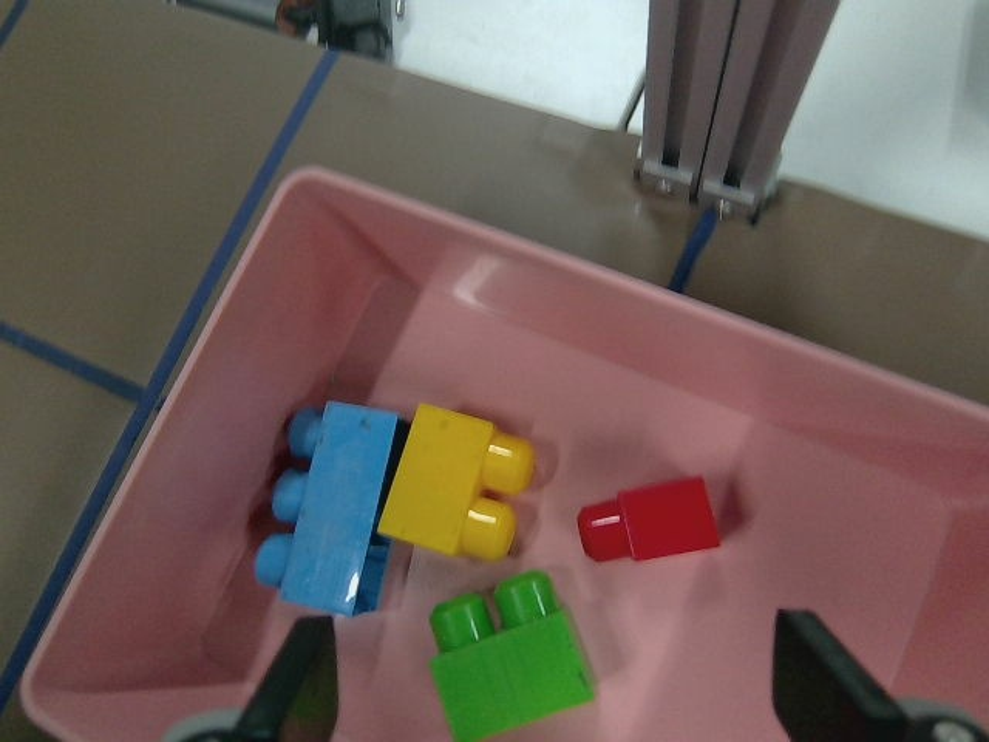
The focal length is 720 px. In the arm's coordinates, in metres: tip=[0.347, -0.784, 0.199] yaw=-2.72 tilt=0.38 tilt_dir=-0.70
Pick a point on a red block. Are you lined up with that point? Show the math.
Red block: at (654, 521)
Going straight down, the gripper lands at: (595, 579)
Offset right in the image ≈ 0.029 m
Offset up in the image ≈ 0.026 m
Image right, in the arm's axes = (cos(yaw), sin(yaw)) = (cos(-2.72), sin(-2.72)) = (-0.912, -0.409)
Image up, in the arm's axes = (-sin(yaw), cos(yaw)) = (0.409, -0.912)
Move = offset right × image right + offset up × image up = 0.029 × (-0.912, -0.409) + 0.026 × (0.409, -0.912) = (-0.016, -0.036) m
New position = tip + move = (0.347, -0.784) + (-0.016, -0.036) = (0.331, -0.820) m
Distance to move = √((-0.016)² + (-0.036)²) = 0.039 m
Lined up (within 0.02 m)? 0.039 ≥ 0.02, so no
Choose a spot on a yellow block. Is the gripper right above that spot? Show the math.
Yellow block: at (458, 456)
Going straight down, the gripper lands at: (595, 579)
Offset right in the image ≈ -0.059 m
Offset up in the image ≈ 0.058 m
Image right, in the arm's axes = (cos(yaw), sin(yaw)) = (cos(-2.72), sin(-2.72)) = (-0.912, -0.409)
Image up, in the arm's axes = (-sin(yaw), cos(yaw)) = (0.409, -0.912)
Move = offset right × image right + offset up × image up = -0.059 × (-0.912, -0.409) + 0.058 × (0.409, -0.912) = (0.078, -0.029) m
New position = tip + move = (0.347, -0.784) + (0.078, -0.029) = (0.425, -0.813) m
Distance to move = √(0.078² + (-0.029)²) = 0.083 m
Lined up (within 0.02 m)? 0.083 ≥ 0.02, so no
